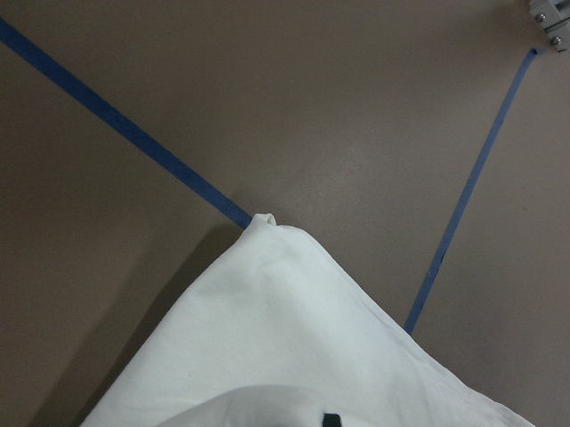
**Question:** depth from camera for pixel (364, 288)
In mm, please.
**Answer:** It's 305mm away.

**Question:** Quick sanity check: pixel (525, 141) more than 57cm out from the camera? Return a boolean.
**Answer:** False

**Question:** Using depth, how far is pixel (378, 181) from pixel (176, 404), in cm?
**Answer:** About 20.7cm, straight-line.

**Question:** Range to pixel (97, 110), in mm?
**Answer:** Roughly 232mm.

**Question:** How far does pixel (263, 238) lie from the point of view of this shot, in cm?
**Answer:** Its depth is about 25.6cm.

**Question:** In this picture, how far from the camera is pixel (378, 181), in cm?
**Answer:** 32.1cm from the camera.

